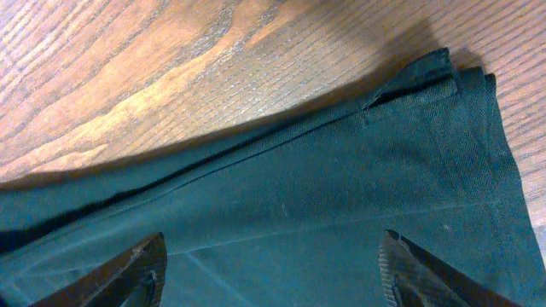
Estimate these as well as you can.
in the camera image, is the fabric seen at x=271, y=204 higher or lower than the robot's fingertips higher
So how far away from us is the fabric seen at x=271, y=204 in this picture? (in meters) 0.200 meters
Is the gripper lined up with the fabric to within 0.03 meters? no
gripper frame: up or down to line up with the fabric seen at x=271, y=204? down
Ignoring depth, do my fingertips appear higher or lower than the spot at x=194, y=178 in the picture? lower
